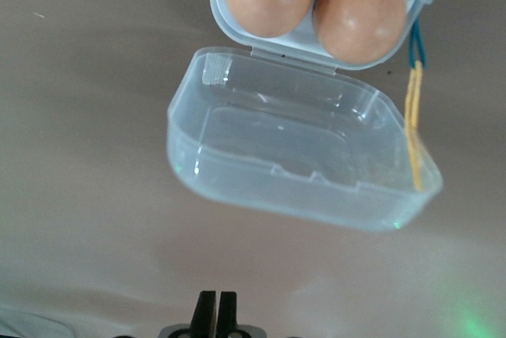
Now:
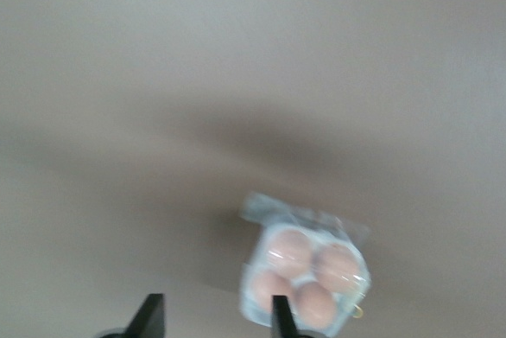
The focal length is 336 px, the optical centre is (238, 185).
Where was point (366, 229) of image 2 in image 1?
out of view
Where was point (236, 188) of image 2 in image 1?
out of view
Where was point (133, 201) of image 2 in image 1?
out of view
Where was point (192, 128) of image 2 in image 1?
out of view
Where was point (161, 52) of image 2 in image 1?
out of view
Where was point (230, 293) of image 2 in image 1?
[207, 51]
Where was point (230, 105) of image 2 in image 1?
out of view
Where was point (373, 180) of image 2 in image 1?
out of view
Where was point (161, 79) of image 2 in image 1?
out of view
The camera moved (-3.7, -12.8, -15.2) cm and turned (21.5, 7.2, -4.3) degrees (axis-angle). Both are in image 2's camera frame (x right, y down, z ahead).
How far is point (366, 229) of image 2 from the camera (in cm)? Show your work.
Match in image 1: out of view, so can't triangulate
Estimated depth: about 35.0 cm
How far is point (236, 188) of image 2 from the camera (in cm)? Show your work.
Match in image 1: out of view, so can't triangulate
Estimated depth: about 33.2 cm
